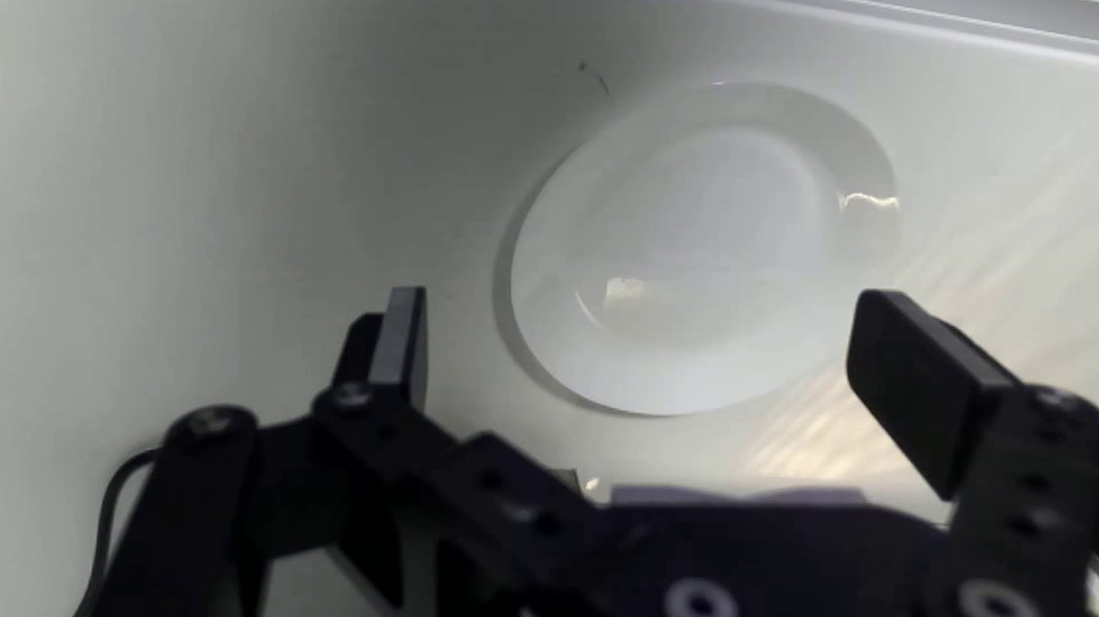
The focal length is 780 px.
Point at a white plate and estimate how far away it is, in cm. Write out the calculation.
Pixel: (708, 257)
Edges: (524, 345), (887, 158)
Size in the image = √((887 - 524)² + (345 - 158)²) = 408 px
Actual size ≈ 19.6 cm
Distance = focal length × actual size / size in the image = 780 × 19.6 / 408 = 37.5 cm
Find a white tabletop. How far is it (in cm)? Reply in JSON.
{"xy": [221, 97], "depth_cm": 32.5}
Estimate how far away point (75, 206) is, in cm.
34.3
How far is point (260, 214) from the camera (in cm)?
35.4
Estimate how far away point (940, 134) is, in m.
0.367
